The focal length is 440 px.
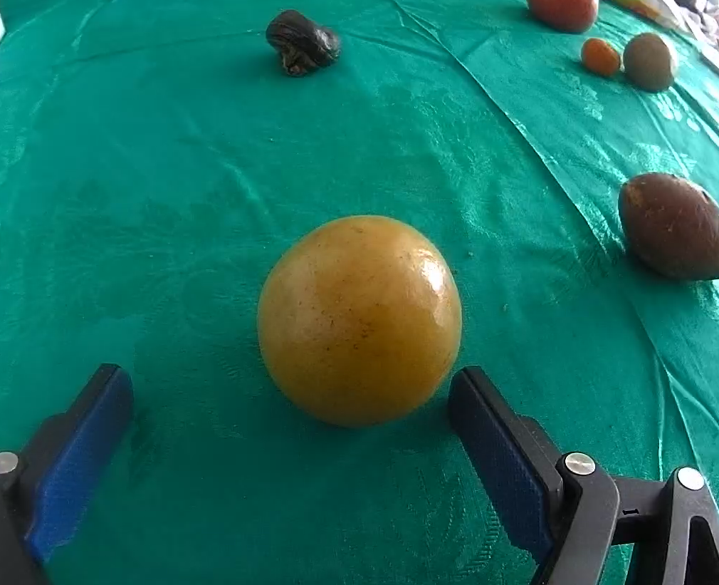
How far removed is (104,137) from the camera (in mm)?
165

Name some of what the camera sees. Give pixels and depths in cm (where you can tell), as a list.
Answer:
- brown oval fruit [680, 224]
- dark wrinkled fruit [302, 42]: 18.7 cm
- round yellow fruit [359, 318]: 8.3 cm

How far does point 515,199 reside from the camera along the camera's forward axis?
17.1 centimetres

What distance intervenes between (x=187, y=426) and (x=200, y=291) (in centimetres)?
4.4

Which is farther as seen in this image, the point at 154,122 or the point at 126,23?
the point at 126,23

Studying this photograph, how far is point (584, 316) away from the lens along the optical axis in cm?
14.4

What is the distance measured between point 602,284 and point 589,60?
0.207 meters

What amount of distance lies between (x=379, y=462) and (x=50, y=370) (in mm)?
99

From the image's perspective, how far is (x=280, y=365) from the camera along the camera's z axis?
0.302 feet

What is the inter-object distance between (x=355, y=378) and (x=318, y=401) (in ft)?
0.037

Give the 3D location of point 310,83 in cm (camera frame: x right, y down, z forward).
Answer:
(-2.2, -10.4, 20.1)

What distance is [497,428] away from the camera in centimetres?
9.2

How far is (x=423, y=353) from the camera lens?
0.291 feet

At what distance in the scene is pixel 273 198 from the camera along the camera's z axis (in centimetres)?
15.5

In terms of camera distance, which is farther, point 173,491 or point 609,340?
point 609,340

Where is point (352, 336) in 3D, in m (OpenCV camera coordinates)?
(-0.001, 0.008, 0.084)

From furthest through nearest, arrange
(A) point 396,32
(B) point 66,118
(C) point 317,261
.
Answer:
(A) point 396,32, (B) point 66,118, (C) point 317,261

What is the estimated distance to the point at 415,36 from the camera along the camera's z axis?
9.75 inches
